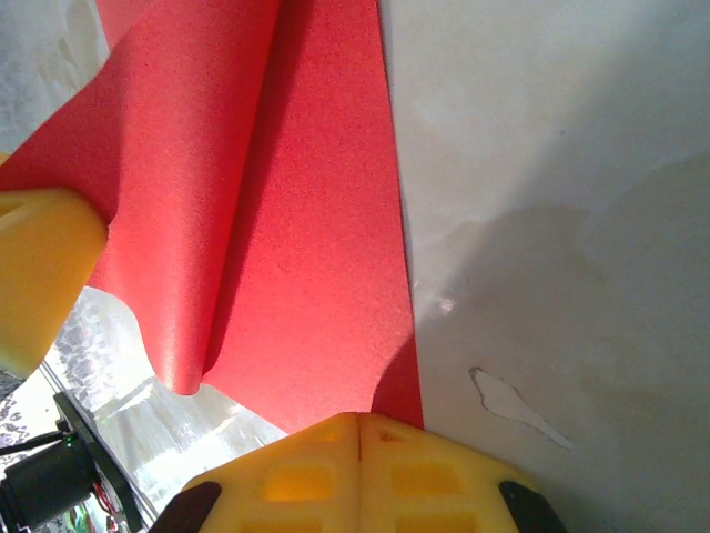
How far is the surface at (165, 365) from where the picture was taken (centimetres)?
About 13.3 centimetres.
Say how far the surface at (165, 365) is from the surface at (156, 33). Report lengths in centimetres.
About 9.6 centimetres.
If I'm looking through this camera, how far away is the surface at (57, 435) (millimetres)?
About 447 millimetres.
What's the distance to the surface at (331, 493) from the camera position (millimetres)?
About 62 millimetres.
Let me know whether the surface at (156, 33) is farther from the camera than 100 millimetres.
No.
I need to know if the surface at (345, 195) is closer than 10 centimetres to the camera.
Yes.
